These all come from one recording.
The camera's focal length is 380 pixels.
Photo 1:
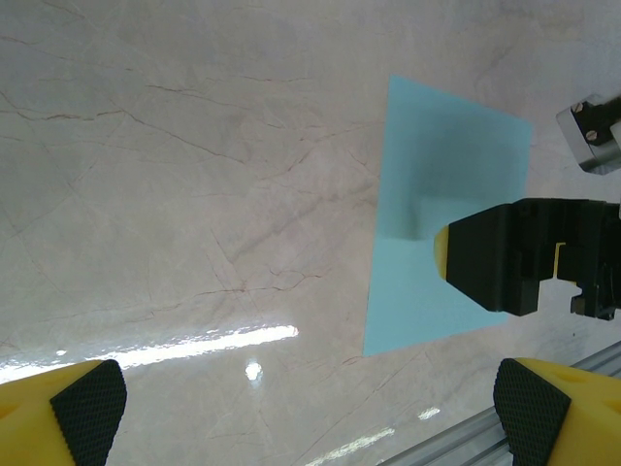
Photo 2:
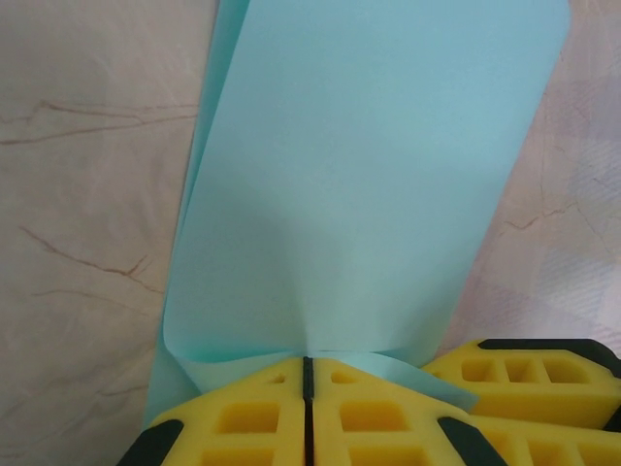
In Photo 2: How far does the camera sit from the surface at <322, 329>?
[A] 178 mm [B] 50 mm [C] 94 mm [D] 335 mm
C
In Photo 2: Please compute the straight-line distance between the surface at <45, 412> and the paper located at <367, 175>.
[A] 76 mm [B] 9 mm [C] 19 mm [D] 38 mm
A
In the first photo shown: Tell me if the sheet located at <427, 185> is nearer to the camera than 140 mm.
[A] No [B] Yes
A
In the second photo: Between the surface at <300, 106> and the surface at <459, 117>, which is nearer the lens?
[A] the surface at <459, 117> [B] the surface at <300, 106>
B
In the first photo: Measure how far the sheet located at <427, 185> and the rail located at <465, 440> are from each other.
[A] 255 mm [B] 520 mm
A
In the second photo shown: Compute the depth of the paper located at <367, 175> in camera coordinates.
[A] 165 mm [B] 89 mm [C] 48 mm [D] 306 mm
B
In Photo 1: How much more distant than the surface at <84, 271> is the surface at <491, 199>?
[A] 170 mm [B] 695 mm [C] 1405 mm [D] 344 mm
A
